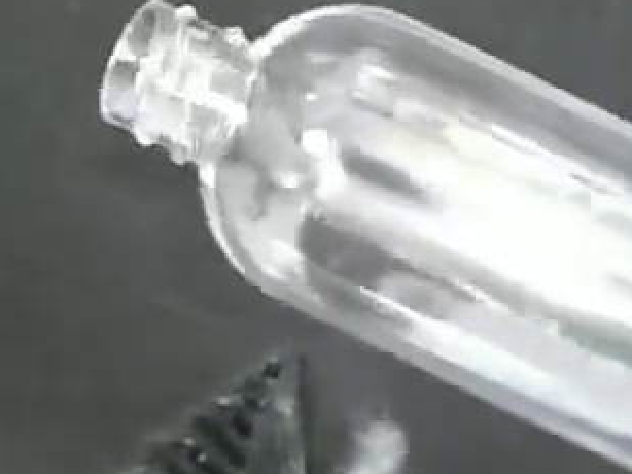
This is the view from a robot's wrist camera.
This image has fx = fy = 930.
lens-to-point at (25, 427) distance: 18.0 cm.
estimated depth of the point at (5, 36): 15.0 cm.
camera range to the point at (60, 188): 15.9 cm.
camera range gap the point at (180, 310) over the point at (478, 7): 2.7 cm.
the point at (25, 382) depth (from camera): 17.6 cm.
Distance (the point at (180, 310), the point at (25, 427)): 4.0 cm.
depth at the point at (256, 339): 16.8 cm.
